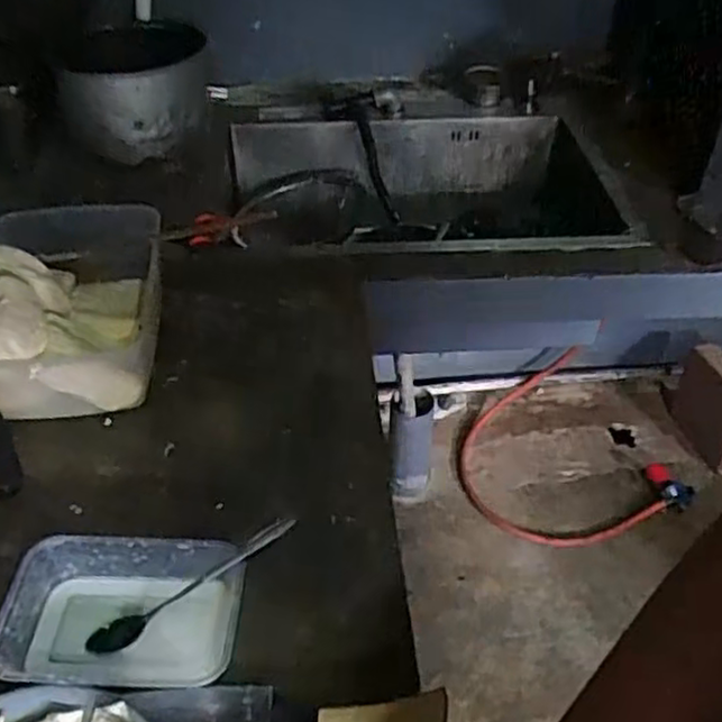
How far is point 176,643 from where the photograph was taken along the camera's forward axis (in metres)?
0.605

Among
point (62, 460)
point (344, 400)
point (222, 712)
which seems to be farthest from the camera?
point (344, 400)

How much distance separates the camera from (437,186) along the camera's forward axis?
134.1 centimetres

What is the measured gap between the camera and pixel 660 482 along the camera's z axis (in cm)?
174.4

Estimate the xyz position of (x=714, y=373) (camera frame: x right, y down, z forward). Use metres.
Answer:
(0.862, 0.030, 1.894)

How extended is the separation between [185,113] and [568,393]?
1.159 metres

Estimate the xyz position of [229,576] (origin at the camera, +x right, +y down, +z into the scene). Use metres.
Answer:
(-0.106, 0.174, 0.633)

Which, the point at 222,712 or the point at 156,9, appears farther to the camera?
the point at 156,9

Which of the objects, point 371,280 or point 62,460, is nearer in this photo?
point 62,460

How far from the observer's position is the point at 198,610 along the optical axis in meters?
0.624

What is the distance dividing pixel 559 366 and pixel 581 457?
25.6 centimetres

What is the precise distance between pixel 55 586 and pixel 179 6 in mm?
1020

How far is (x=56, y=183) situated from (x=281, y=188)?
13.60 inches

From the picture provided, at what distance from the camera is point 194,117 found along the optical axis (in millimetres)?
1228

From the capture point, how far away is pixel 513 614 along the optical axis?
1.498m

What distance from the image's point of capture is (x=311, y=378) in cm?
87.8

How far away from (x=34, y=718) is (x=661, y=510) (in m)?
1.428

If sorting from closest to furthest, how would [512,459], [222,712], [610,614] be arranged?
[222,712], [610,614], [512,459]

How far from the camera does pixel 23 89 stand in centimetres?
104.9

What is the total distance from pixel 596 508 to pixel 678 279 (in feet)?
2.689

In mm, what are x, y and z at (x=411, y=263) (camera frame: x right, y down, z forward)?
(65, -125, 1000)

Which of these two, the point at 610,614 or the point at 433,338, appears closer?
the point at 433,338

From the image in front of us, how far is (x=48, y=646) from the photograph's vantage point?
590 mm
